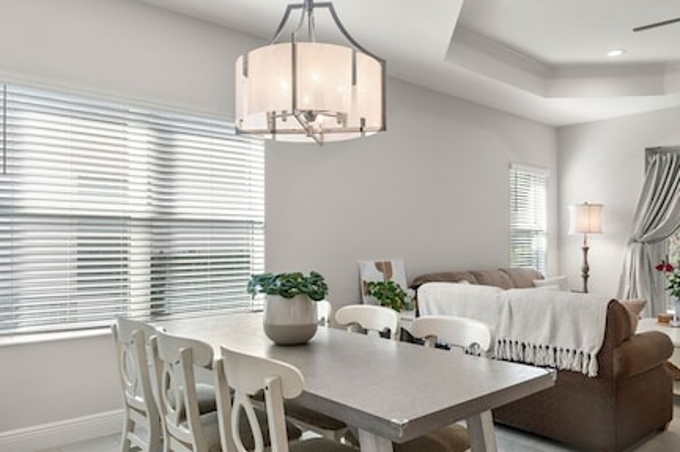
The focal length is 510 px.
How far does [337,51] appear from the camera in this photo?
6.78 ft

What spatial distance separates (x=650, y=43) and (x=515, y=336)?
352 cm

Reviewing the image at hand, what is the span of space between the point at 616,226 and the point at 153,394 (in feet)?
20.3

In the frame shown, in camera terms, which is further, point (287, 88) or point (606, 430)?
point (606, 430)

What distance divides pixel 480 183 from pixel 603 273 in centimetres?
217

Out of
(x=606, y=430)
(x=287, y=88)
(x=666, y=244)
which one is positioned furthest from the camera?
(x=666, y=244)

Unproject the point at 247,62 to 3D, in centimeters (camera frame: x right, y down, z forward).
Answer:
(-38, -68, 217)

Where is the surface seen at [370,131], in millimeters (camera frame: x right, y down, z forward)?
(137, -418, 2299)

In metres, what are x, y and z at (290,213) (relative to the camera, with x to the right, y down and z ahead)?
(-0.40, -0.10, 4.18)

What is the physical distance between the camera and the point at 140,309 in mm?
3421

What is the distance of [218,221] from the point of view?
3780 millimetres

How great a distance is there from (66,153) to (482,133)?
176 inches

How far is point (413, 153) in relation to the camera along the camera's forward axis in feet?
17.1

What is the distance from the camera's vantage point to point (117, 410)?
3249 millimetres

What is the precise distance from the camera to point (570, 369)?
9.26ft

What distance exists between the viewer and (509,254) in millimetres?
6362

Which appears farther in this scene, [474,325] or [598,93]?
[598,93]

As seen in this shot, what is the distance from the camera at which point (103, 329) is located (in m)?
3.24

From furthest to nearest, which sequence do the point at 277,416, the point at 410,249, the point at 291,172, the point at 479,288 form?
1. the point at 410,249
2. the point at 291,172
3. the point at 479,288
4. the point at 277,416

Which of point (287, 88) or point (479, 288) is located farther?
point (479, 288)

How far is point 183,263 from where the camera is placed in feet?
11.8

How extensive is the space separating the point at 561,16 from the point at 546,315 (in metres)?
2.65

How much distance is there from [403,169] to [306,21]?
1.83 meters
